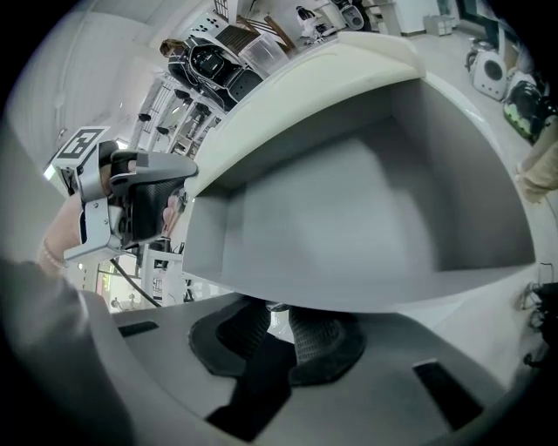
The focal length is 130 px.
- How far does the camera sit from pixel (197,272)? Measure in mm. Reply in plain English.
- 137 mm.
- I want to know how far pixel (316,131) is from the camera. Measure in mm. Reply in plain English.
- 105 mm from the camera.
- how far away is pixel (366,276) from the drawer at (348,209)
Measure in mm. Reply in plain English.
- 53 mm or so.
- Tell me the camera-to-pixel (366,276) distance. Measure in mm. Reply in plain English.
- Somewhere near 86 mm.
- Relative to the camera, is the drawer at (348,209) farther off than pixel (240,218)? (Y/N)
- N.
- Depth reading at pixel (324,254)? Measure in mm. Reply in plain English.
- Depth: 104 mm.
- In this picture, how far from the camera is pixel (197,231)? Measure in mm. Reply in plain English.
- Looks like 144 mm.
